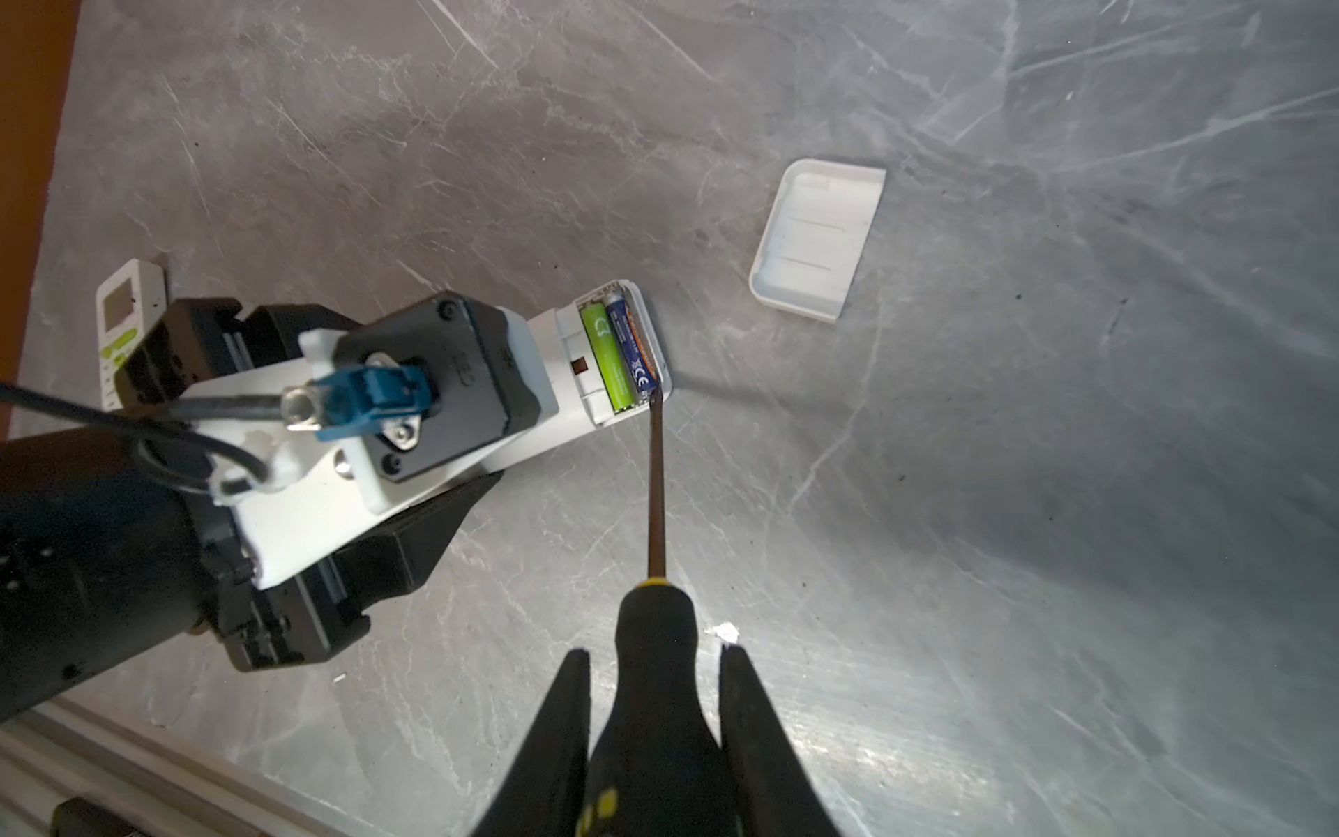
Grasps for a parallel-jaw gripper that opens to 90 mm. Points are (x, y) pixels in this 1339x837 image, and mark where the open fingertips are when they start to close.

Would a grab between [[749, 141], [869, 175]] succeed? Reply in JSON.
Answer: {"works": false, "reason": "finger_hits_object"}

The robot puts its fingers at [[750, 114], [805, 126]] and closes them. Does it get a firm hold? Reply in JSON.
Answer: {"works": false, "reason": "misses"}

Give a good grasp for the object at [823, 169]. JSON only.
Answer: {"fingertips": [[743, 229], [801, 243]]}

